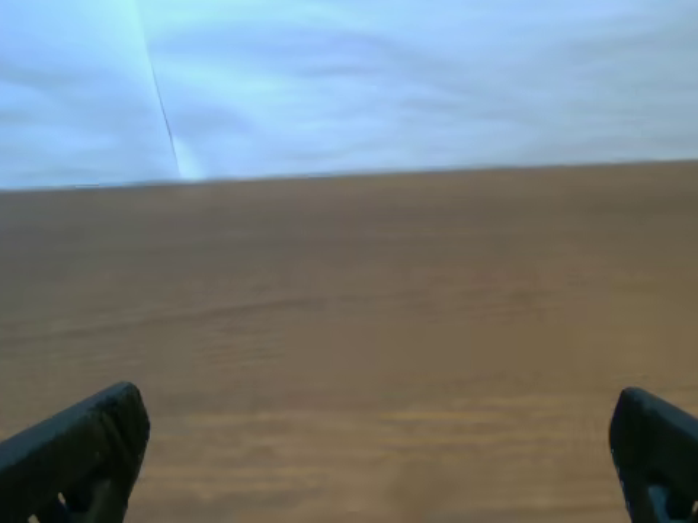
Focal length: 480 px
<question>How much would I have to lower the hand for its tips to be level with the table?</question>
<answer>170 millimeters</answer>
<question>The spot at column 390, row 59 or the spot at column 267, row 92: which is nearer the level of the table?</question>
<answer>the spot at column 267, row 92</answer>
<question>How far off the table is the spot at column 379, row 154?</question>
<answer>25 millimeters</answer>
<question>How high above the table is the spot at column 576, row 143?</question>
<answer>28 millimeters</answer>
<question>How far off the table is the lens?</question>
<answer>251 millimeters</answer>
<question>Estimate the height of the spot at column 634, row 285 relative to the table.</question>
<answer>0 millimeters</answer>
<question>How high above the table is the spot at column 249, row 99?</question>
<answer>101 millimeters</answer>
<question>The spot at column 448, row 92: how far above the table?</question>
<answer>100 millimeters</answer>
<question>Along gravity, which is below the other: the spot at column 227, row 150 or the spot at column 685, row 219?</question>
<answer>the spot at column 685, row 219</answer>
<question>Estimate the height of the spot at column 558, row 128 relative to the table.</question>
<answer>49 millimeters</answer>
